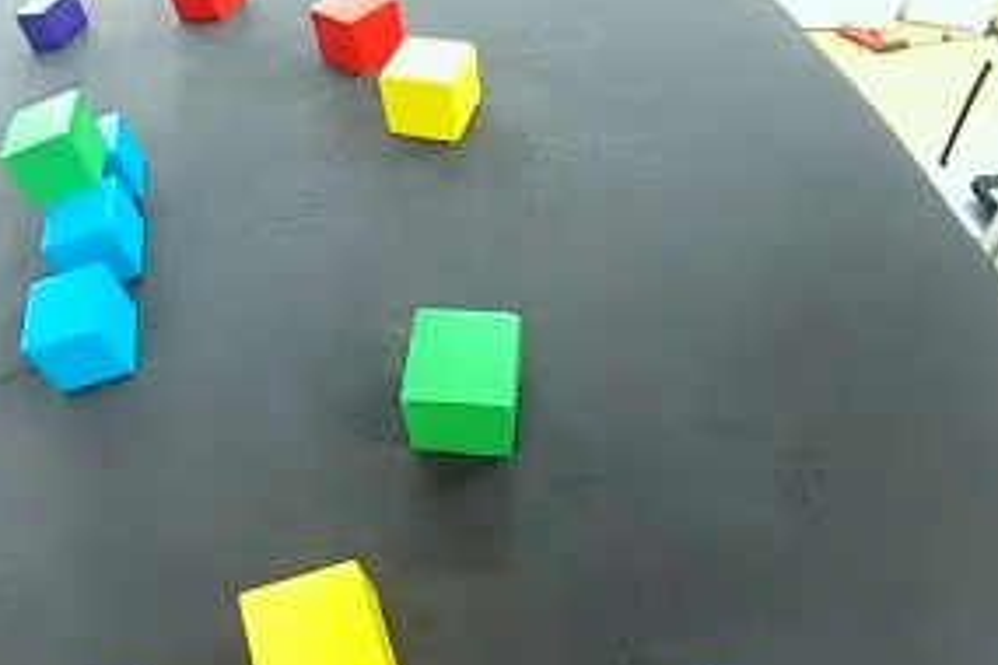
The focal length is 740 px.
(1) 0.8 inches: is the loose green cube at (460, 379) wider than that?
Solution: Yes
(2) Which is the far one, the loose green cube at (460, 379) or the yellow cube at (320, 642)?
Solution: The loose green cube
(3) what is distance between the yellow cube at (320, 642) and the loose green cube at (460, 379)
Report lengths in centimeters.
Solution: Approx. 7.6 centimeters
